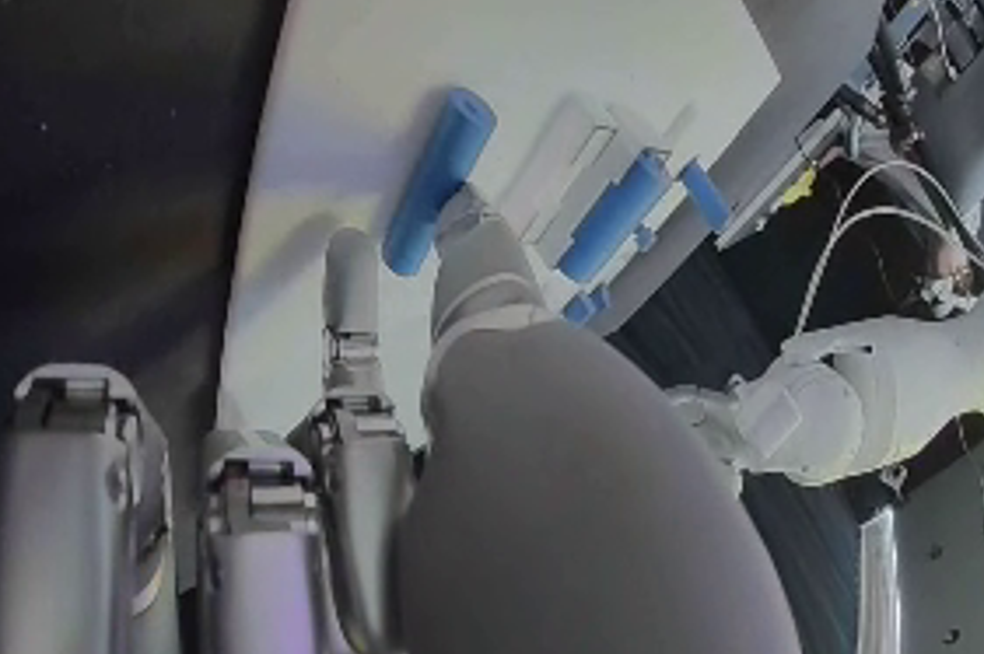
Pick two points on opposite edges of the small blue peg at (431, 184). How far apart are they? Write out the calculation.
True size ≈ 5.2 cm
Edge pixels: (390, 267), (476, 95)
Size in pixels = sqrt((476 - 390)^2 + (267 - 95)^2) = 192 px
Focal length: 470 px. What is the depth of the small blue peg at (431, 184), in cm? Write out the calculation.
Distance = focal length * true size / size in pixels = 470 * 5.2 / 192 = 12.7 cm
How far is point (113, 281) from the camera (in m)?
0.095
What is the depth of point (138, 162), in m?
0.080
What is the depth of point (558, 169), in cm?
16.2
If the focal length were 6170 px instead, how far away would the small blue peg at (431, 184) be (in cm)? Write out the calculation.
Distance = focal length * true size / size in pixels = 6170 * 5.2 / 192 = 167.1 cm
